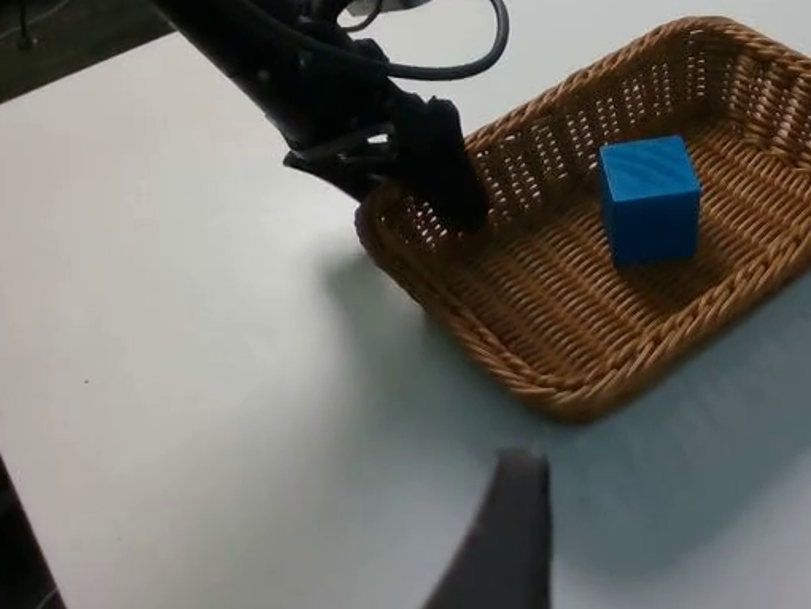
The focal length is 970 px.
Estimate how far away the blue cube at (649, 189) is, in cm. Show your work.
Real size ≈ 7.1 cm
Endpoints: (643, 140), (659, 260)
Apparent size = √((659 - 643)² + (260 - 140)²) = 121 px
Depth = focal length · real size / apparent size = 970 · 7.1 / 121 = 56.9 cm
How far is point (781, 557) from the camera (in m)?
0.450
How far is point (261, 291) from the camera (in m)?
0.598
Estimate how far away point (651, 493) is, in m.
0.478
